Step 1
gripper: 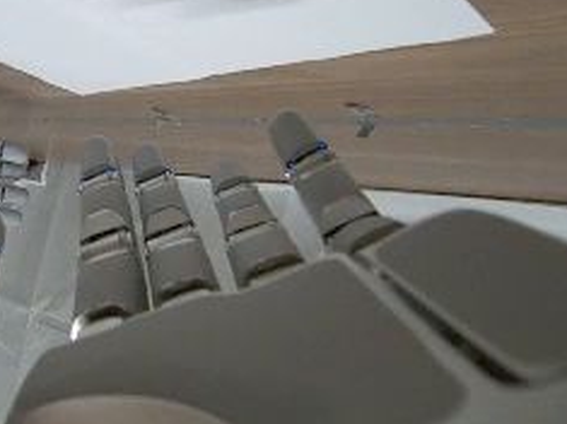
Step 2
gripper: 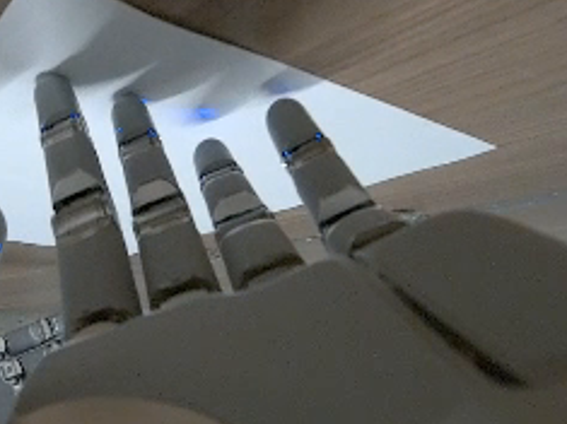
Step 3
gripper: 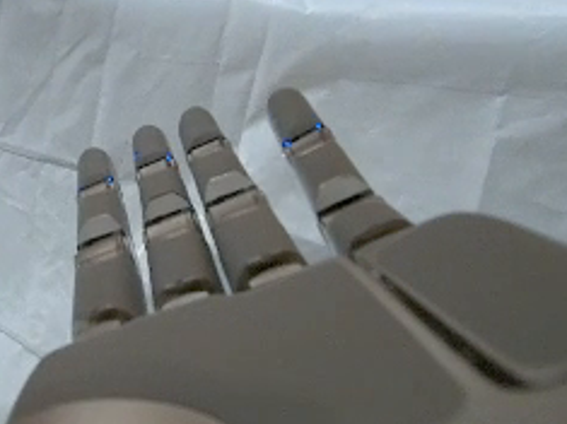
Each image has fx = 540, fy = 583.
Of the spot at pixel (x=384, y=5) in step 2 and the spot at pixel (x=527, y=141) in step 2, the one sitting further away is the spot at pixel (x=527, y=141) in step 2.
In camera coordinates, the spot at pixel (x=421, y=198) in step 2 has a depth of twenty-five centimetres.
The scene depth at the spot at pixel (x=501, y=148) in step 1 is forty-two centimetres.
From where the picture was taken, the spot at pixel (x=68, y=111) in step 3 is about eighty centimetres away.
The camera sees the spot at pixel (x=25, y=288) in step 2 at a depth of thirty-seven centimetres.
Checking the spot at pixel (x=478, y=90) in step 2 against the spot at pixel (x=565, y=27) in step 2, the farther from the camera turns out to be the spot at pixel (x=478, y=90) in step 2.
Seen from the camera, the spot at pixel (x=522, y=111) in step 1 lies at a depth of thirty-five centimetres.
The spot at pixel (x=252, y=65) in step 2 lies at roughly fourteen centimetres from the camera.
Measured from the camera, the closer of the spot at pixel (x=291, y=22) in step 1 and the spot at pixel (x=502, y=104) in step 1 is the spot at pixel (x=291, y=22) in step 1.
